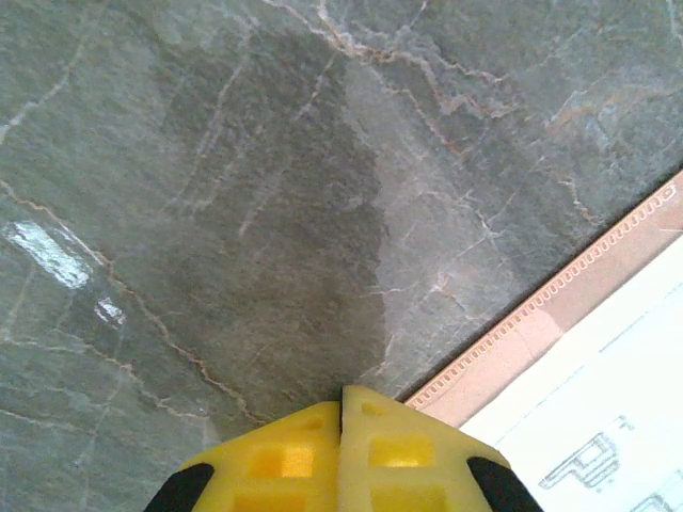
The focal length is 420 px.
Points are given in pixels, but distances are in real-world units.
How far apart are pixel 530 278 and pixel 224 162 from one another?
0.07 m

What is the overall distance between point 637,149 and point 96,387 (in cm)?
11.9

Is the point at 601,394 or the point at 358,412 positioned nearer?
the point at 358,412

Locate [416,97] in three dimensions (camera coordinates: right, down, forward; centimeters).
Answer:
(1.4, -2.8, 7.4)

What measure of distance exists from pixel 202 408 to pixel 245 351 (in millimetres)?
16

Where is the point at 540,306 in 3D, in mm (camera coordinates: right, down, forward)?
(46, 11, 94)

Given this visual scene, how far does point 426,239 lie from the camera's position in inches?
3.29

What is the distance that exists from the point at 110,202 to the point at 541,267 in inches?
3.39

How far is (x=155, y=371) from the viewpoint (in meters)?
0.08

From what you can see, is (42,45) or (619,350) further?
(619,350)

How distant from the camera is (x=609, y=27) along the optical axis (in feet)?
0.25

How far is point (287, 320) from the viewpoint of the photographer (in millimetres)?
84

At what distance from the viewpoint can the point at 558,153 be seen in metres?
0.08

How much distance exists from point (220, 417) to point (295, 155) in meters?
0.06

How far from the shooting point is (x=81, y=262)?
0.07 m

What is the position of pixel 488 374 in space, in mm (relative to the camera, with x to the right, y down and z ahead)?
(35, 27, 97)

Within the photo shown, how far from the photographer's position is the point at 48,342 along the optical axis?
0.08 metres

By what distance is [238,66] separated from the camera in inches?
2.67

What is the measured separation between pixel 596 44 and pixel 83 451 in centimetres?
12.8

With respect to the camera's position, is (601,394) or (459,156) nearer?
(459,156)

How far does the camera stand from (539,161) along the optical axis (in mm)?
83
